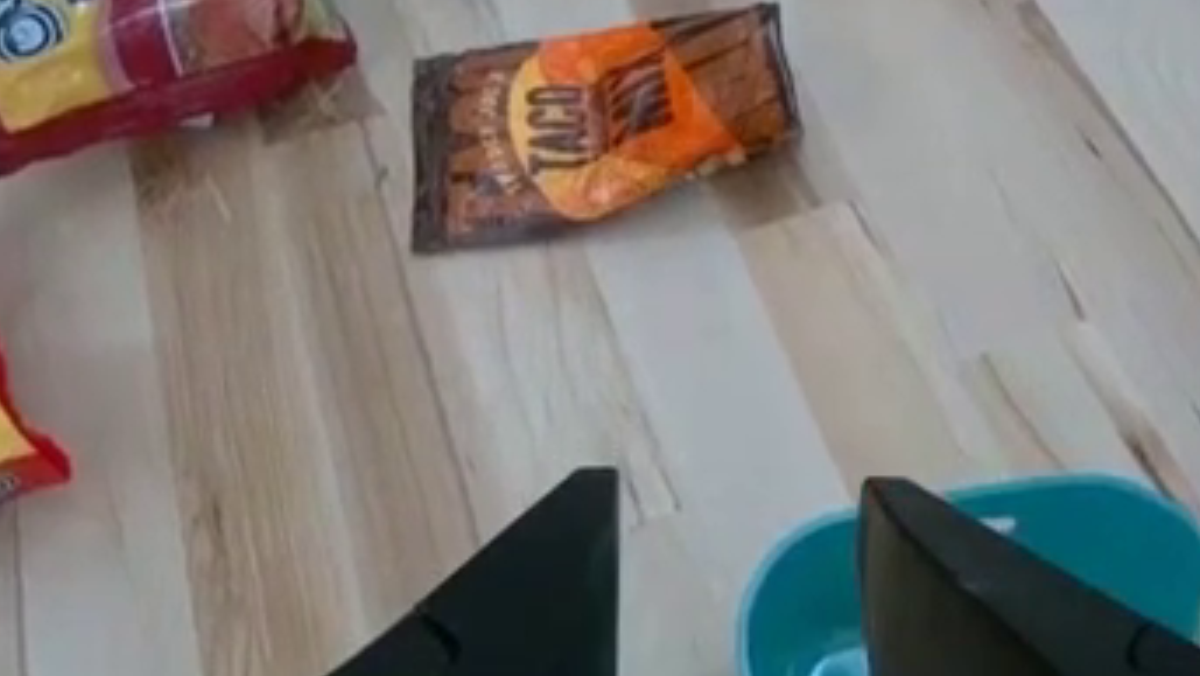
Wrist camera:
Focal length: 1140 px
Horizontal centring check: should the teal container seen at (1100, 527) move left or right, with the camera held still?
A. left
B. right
A
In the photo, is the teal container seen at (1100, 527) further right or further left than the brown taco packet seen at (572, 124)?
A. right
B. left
A
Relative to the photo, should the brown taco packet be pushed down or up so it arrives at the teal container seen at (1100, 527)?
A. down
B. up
A
